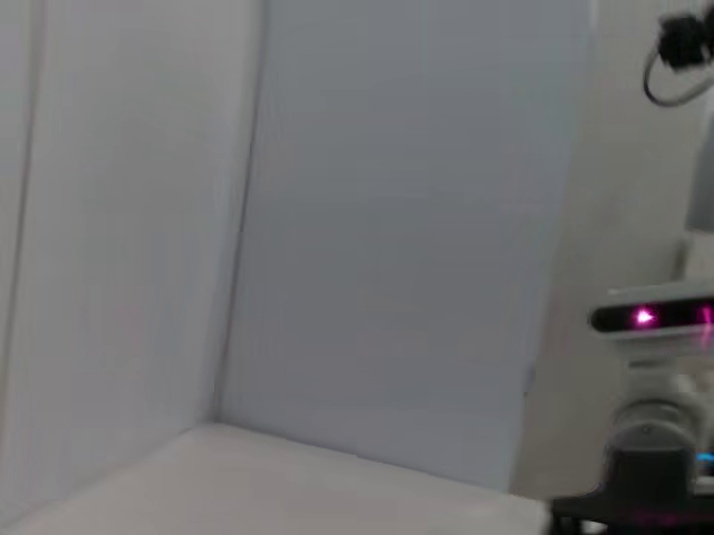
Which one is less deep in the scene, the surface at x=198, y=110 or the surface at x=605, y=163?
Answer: The surface at x=198, y=110
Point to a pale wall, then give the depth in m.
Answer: x=391, y=223, 0.86 m
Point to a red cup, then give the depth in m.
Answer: Not in view
